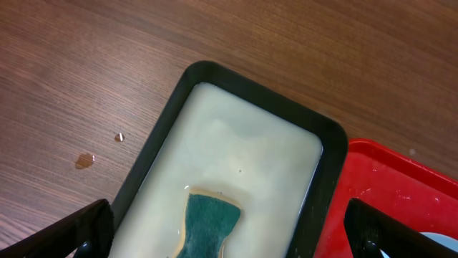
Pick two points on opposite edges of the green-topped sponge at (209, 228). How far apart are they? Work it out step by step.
Actual size ≈ 4.9 cm
Edge pixels: (184, 223), (229, 232)
Apparent size = √((229 − 184)² + (232 − 223)²) = 46 px
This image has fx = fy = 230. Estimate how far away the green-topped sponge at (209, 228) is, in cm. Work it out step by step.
Distance = focal length × actual size / apparent size = 230 × 4.9 / 46 = 24.5 cm
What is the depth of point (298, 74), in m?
0.297
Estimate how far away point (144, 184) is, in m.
0.245
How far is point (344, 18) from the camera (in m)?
0.324
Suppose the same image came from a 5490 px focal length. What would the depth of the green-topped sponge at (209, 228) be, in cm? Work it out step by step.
Distance = focal length × actual size / apparent size = 5490 × 4.9 / 46 = 584.8 cm
